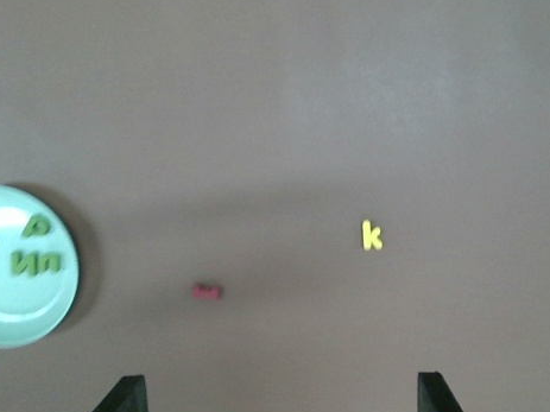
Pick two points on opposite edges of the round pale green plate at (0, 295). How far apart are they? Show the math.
Physical size: about 19.8 cm
Edges: (5, 187), (5, 347)
Size in pixels = 347 - 187 = 160 px
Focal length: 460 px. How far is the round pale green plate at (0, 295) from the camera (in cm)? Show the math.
Distance from the camera = focal length * physical size / size in pixels = 460 * 19.8 / 160 = 56.9 cm
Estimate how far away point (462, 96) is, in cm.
53.2
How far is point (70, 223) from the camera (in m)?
0.562
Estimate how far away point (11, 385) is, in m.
0.594
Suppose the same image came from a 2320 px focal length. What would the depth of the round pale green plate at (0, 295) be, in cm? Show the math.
Distance from the camera = focal length * physical size / size in pixels = 2320 * 19.8 / 160 = 287.1 cm
